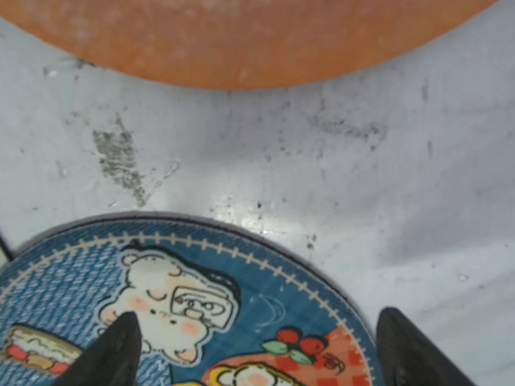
the blue cartoon coaster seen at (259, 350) forward offset from the gripper tips along the tool axis ... 17 mm
Cam-frame end effector up/down to face the blue cartoon coaster ... down
